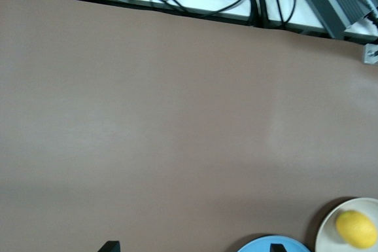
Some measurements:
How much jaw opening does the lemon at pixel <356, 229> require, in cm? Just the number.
8.0
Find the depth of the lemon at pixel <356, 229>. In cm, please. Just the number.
46.9
